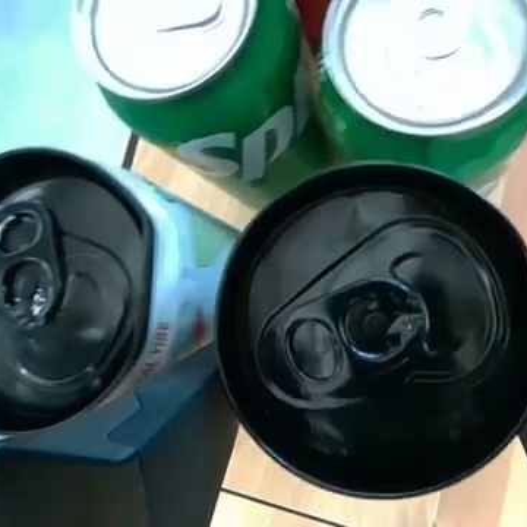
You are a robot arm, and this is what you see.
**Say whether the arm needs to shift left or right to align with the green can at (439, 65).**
right

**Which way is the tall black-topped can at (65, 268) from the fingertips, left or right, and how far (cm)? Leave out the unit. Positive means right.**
-6

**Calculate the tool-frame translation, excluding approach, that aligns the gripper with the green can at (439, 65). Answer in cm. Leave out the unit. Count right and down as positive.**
(2, -6)

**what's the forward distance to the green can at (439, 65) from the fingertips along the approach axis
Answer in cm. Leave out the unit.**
3

